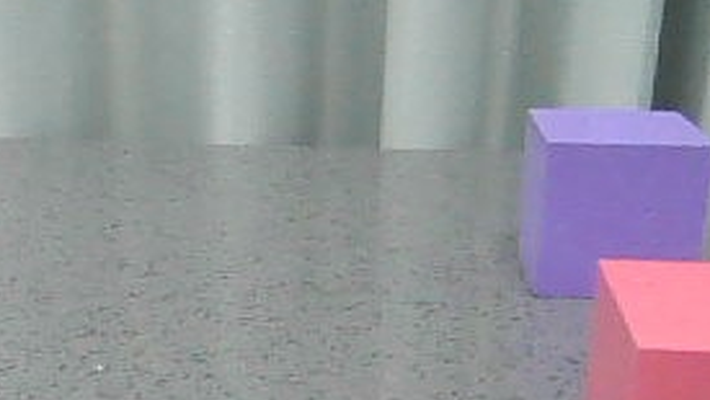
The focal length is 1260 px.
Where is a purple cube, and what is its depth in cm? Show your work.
Pixel: (615, 179)
Edge pixels: (525, 202), (708, 202)
Size in the image = 708 - 525 = 183 px
Physical size ≈ 6.5 cm
Distance = focal length · physical size / size in the image = 1260 · 6.5 / 183 = 44.8 cm
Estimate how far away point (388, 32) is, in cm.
67.9
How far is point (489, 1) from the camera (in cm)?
67.0
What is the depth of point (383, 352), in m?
0.42
